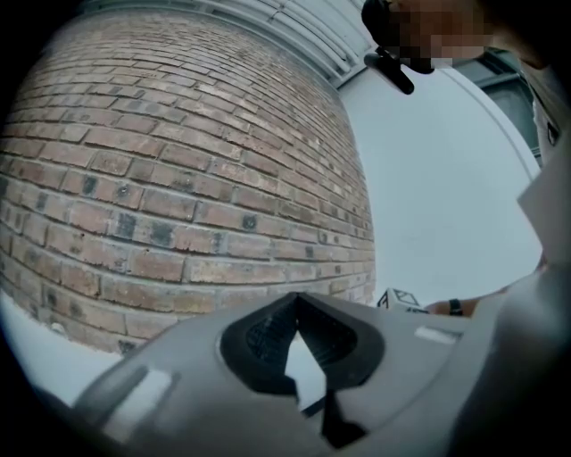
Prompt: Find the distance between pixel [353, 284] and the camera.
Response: Approximately 0.531 m.

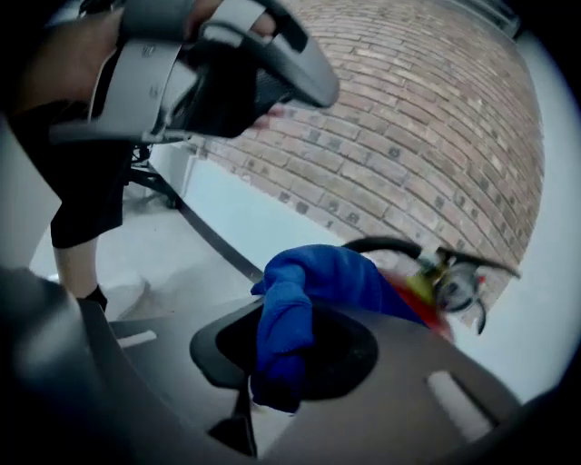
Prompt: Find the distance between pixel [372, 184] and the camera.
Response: Approximately 0.353 m.

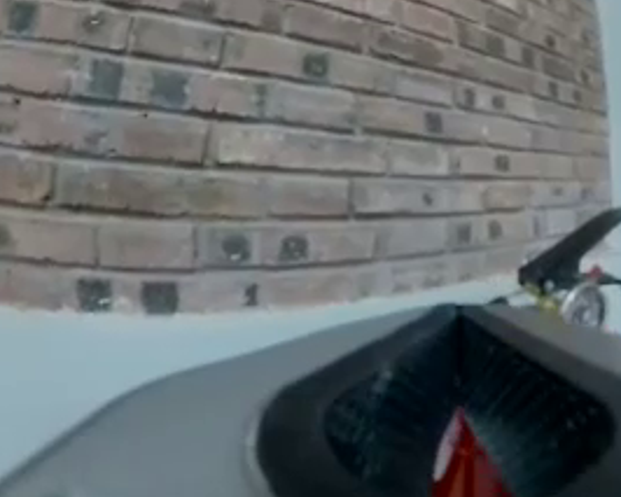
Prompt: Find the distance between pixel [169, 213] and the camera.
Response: Approximately 0.421 m.

